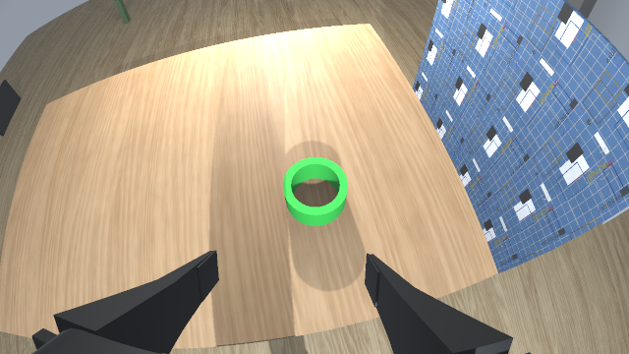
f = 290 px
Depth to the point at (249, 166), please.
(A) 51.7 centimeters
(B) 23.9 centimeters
(A)
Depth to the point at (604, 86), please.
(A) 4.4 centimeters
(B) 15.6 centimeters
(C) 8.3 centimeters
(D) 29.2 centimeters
(D)
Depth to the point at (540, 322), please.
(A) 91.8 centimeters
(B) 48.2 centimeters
(A)
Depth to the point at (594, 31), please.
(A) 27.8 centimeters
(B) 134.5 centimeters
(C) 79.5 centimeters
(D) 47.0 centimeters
(A)
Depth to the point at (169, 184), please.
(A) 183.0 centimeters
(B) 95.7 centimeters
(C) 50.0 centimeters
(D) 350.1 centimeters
(C)
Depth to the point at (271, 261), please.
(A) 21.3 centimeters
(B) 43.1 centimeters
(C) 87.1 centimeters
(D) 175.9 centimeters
(B)
